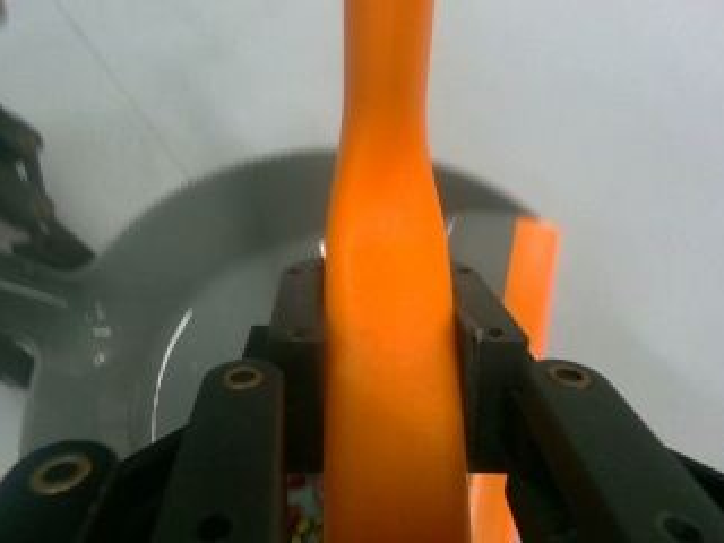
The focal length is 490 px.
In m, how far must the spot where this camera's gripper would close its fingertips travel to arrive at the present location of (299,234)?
0.096

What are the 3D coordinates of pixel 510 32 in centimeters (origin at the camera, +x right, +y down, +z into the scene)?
(7.0, -11.3, 23.7)

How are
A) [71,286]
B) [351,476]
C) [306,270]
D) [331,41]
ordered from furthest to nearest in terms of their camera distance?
[331,41]
[71,286]
[306,270]
[351,476]

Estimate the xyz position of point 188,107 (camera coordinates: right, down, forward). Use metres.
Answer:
(-0.086, -0.082, 0.240)

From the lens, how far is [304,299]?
0.090 metres

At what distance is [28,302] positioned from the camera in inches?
6.21

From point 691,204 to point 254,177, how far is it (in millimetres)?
164

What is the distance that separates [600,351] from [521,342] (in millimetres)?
111

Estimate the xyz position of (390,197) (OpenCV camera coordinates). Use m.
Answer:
(0.005, -0.014, 0.094)

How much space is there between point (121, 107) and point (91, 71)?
1.43 inches

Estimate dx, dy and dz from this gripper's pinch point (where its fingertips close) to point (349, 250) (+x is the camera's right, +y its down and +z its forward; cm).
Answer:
(-0.4, -1.0, -2.3)

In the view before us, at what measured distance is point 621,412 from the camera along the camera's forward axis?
65 mm

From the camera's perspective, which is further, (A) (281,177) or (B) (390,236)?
(A) (281,177)

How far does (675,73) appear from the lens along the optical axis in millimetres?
217

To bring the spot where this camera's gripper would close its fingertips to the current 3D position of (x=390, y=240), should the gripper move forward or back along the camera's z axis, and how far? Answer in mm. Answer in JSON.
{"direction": "back", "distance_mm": 22}

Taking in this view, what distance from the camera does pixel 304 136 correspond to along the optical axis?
0.224 meters

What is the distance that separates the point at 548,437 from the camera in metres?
0.064

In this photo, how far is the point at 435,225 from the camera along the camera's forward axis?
94mm

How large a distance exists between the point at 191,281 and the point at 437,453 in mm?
145

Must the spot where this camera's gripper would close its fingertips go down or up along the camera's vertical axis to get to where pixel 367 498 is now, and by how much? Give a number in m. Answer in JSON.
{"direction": "down", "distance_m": 0.027}

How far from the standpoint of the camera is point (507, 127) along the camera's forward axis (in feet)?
0.702

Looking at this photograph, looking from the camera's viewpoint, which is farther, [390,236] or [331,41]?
[331,41]

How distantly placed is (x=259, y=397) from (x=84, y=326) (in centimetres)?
13.3

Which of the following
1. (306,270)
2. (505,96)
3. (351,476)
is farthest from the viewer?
(505,96)

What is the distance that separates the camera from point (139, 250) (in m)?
0.172

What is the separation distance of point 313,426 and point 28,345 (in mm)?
129

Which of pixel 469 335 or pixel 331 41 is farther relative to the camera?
pixel 331 41
